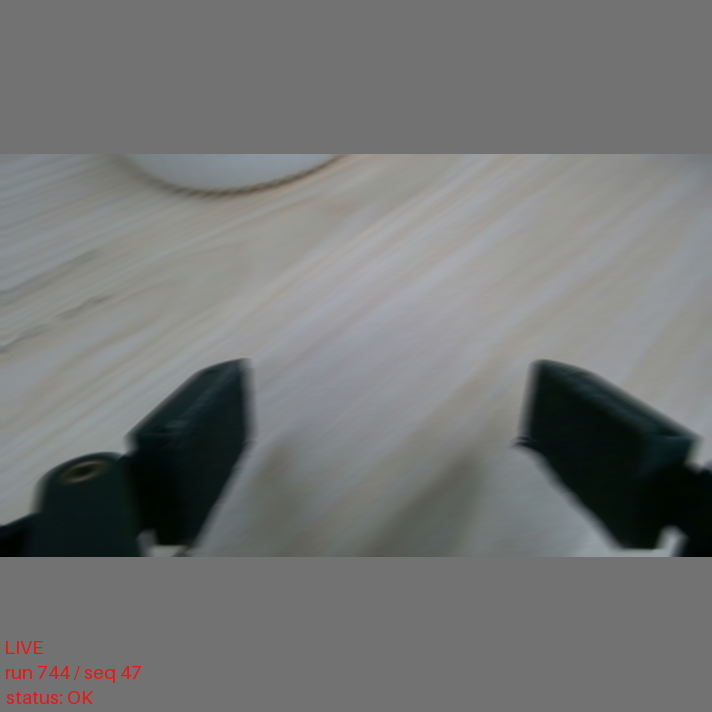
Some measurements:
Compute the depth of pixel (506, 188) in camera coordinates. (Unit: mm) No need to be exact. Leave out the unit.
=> 190
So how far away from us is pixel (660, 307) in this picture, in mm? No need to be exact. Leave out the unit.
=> 154
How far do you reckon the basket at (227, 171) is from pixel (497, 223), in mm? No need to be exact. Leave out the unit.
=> 130
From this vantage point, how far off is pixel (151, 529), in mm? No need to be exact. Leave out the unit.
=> 65
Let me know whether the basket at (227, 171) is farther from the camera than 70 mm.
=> Yes.
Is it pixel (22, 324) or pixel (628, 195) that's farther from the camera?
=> pixel (628, 195)
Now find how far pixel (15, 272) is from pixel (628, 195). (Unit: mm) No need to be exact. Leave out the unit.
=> 297
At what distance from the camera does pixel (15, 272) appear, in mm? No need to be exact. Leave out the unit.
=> 156
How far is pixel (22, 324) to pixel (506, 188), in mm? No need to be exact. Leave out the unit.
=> 229
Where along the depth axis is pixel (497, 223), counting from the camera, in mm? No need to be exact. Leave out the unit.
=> 177
